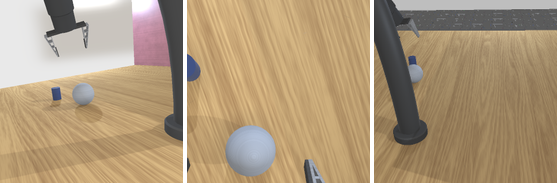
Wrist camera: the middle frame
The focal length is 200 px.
From fingertips to the ball, what's the distance? -> 3.8in
